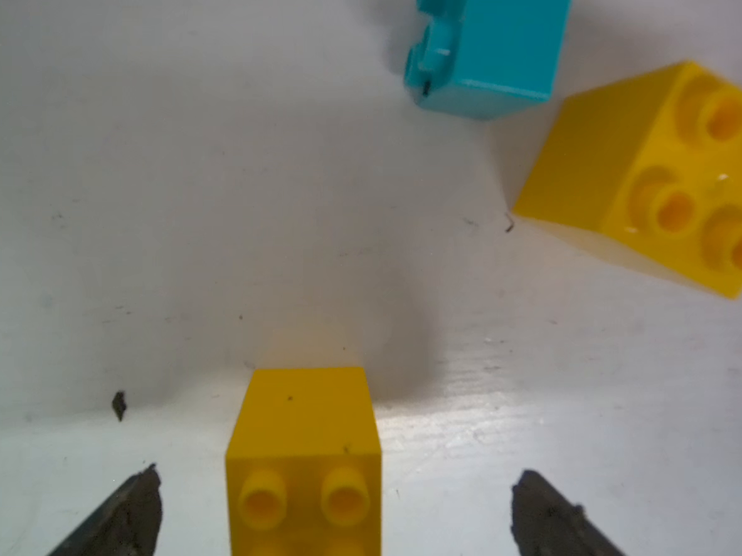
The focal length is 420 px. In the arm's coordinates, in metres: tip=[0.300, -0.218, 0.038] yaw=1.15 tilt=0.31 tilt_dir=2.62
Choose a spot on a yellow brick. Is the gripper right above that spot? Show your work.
Yellow brick: at (303, 492)
Spot straight below the gripper: (337, 494)
Offset right in the picture ~ -0.008 m
Offset up in the picture ~ 0.007 m
Picture right, in the arm's axes = (cos(yaw), sin(yaw)) = (cos(1.15), sin(1.15)) = (0.408, 0.913)
Picture up, in the arm's axes = (-sin(yaw), cos(yaw)) = (-0.913, 0.408)
Move = offset right * picture right + offset up * picture up = -0.008 * (0.408, 0.913) + 0.007 * (-0.913, 0.408) = (-0.010, -0.004) m
New position = tip + move = (0.300, -0.218) + (-0.010, -0.004) = (0.290, -0.222) m
Distance to move = sqrt((-0.010)**2 + (-0.004)**2) = 0.011 m
Lined up (within 0.02 m)? 0.011 < 0.02, so yes
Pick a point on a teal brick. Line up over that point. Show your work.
Teal brick: at (496, 3)
Spot straight below the gripper: (337, 494)
Offset right in the picture ~ 0.031 m
Offset up in the picture ~ 0.096 m
Picture right, in the arm's axes = (cos(yaw), sin(yaw)) = (cos(1.15), sin(1.15)) = (0.408, 0.913)
Picture up, in the arm's axes = (-sin(yaw), cos(yaw)) = (-0.913, 0.408)
Move = offset right * picture right + offset up * picture up = 0.031 * (0.408, 0.913) + 0.096 * (-0.913, 0.408) = (-0.075, 0.067) m
New position = tip + move = (0.300, -0.218) + (-0.075, 0.067) = (0.225, -0.151) m
Distance to move = sqrt((-0.075)**2 + 0.067**2) = 0.101 m
Lined up already (within 0.02 m)? 0.101 >= 0.02, so no
